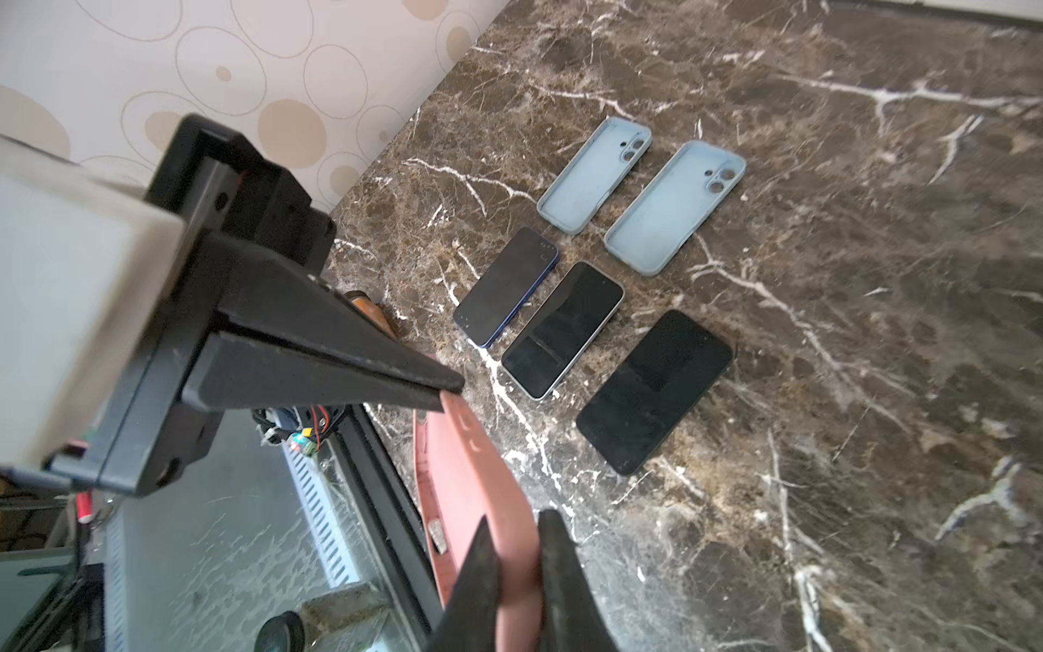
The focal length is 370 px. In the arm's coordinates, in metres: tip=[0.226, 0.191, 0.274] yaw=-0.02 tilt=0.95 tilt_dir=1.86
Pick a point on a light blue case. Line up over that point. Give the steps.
Light blue case: at (704, 170)
Going straight down, the gripper lands at: (638, 506)
Offset right in the picture ≈ 0.113 m
Offset up in the picture ≈ 0.311 m
Picture right, in the arm's axes = (cos(yaw), sin(yaw)) = (cos(-0.02), sin(-0.02)) = (1.000, -0.020)
Picture up, in the arm's axes = (-sin(yaw), cos(yaw)) = (0.020, 1.000)
Move = offset right * picture right + offset up * picture up = 0.113 * (1.000, -0.020) + 0.311 * (0.020, 1.000) = (0.119, 0.309) m
Goal = tip + move = (0.226, 0.191) + (0.119, 0.309) = (0.345, 0.500) m
Distance to move = sqrt(0.119^2 + 0.309^2) = 0.331 m
Lined up before the move (within 0.02 m)? 0.331 >= 0.02, so no
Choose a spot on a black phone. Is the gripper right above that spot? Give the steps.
Black phone: at (527, 259)
Going straight down, the gripper lands at: (638, 506)
Offset right in the picture ≈ -0.096 m
Offset up in the picture ≈ 0.257 m
Picture right, in the arm's axes = (cos(yaw), sin(yaw)) = (cos(-0.02), sin(-0.02)) = (1.000, -0.020)
Picture up, in the arm's axes = (-sin(yaw), cos(yaw)) = (0.020, 1.000)
Move = offset right * picture right + offset up * picture up = -0.096 * (1.000, -0.020) + 0.257 * (0.020, 1.000) = (-0.091, 0.259) m
Goal = tip + move = (0.226, 0.191) + (-0.091, 0.259) = (0.135, 0.450) m
Distance to move = sqrt((-0.091)^2 + 0.259^2) = 0.275 m
Lined up (within 0.02 m)? 0.275 >= 0.02, so no
